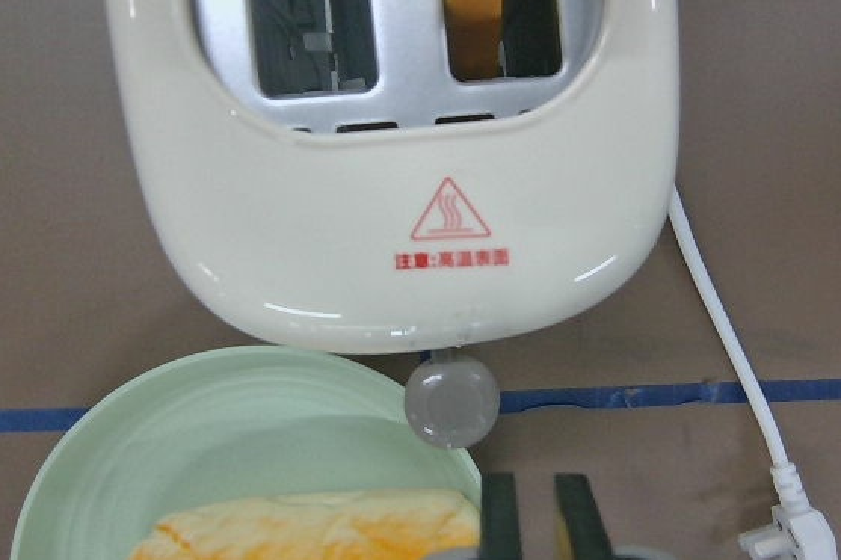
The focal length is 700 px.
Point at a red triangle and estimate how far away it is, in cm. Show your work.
Position in the image: (447, 219)
Endpoints: (450, 177), (450, 237)
Span in the image = 237 - 177 = 60 px
Physical span: about 1.3 cm
Depth = focal length * physical span / span in the image = 700 * 1.3 / 60 = 15.2 cm
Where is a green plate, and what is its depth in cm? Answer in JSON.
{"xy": [246, 420], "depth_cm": 30.0}
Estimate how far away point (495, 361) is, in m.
0.32
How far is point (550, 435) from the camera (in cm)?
32.1
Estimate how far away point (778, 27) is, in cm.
32.4
